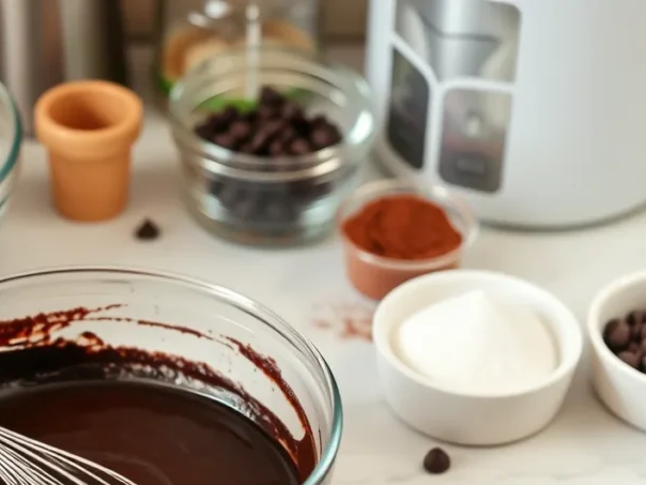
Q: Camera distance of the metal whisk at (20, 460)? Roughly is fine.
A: 91 centimeters.
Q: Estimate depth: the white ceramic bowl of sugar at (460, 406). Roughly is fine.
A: 100 centimeters.
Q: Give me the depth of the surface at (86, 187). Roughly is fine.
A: 115 centimeters.
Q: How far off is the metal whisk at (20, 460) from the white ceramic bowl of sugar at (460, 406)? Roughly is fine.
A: 22 centimeters.
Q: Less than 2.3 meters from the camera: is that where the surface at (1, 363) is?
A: Yes.
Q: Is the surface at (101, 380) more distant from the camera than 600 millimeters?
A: Yes.
